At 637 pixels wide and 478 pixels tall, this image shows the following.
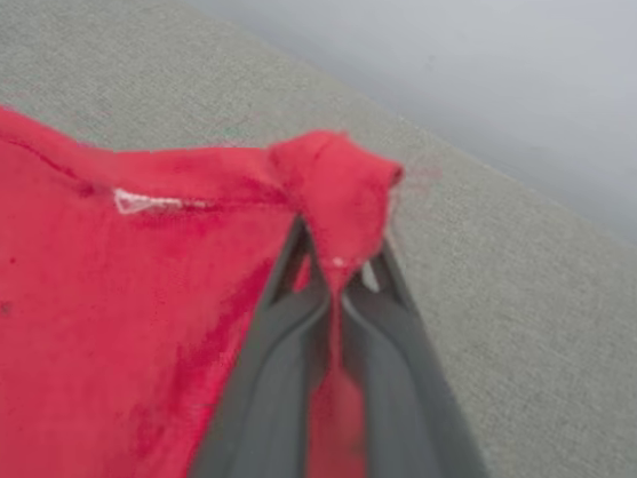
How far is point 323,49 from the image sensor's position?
21.10 inches

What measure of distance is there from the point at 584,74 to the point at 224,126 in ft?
0.914

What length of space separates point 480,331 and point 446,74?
273 mm

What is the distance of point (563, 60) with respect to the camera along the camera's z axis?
0.414 meters

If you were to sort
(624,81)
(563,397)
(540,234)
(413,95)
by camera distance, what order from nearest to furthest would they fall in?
(563,397), (540,234), (624,81), (413,95)

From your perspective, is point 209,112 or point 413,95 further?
point 413,95

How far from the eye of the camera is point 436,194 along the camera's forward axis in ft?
1.111

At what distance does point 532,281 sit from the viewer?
0.314m

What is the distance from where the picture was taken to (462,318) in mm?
293

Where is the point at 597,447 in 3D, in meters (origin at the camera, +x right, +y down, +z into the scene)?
(0.132, 0.099, 0.270)

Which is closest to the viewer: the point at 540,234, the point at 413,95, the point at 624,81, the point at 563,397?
the point at 563,397

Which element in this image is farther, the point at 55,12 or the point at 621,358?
the point at 55,12

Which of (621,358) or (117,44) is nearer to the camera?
(621,358)

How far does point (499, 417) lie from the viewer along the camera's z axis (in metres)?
0.269

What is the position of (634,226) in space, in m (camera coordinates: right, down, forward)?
(0.278, -0.011, 0.487)

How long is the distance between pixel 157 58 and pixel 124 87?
3.6cm

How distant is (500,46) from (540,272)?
0.210m

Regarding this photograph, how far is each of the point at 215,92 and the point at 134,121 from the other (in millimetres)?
56

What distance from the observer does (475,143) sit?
1.691 ft

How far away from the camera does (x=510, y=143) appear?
1.624 feet

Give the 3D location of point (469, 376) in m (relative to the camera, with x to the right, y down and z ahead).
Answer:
(0.073, 0.066, 0.277)

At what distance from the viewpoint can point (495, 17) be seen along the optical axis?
42.0 cm

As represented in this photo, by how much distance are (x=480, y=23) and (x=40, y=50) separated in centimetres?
32.2
